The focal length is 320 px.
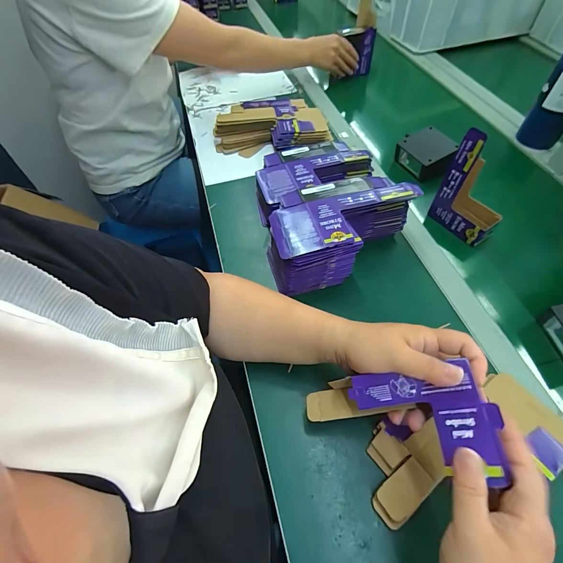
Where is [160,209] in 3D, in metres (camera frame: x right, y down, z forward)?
(-0.319, -0.188, 0.849)

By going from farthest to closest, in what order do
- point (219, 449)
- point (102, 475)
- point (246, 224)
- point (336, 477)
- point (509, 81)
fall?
point (509, 81) > point (246, 224) > point (336, 477) > point (219, 449) > point (102, 475)

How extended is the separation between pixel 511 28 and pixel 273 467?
1365 millimetres

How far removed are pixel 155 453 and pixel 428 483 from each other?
0.269 meters

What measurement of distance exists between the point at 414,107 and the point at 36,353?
3.913 feet

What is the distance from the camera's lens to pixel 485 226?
1.641ft

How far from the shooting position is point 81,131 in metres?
0.714

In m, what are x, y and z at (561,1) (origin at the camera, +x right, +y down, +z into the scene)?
(0.774, -0.775, 0.895)

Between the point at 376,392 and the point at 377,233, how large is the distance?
0.280 meters

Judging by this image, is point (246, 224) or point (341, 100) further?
point (341, 100)

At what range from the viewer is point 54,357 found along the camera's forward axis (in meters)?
0.177

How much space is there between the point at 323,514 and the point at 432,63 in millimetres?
1076

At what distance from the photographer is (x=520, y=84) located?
3.516 ft

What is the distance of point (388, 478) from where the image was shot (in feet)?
1.077

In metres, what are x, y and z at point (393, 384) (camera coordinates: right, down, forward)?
(0.102, 0.095, 0.297)

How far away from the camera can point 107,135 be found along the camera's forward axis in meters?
0.719

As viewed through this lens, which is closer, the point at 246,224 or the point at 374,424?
the point at 374,424

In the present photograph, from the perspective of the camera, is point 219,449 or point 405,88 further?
point 405,88

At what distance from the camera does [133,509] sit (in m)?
0.185

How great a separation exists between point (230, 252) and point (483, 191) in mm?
626

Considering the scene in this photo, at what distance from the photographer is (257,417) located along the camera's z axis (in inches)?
14.84

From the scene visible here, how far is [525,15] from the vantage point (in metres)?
0.967

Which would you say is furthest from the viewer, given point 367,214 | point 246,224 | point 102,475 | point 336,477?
point 246,224
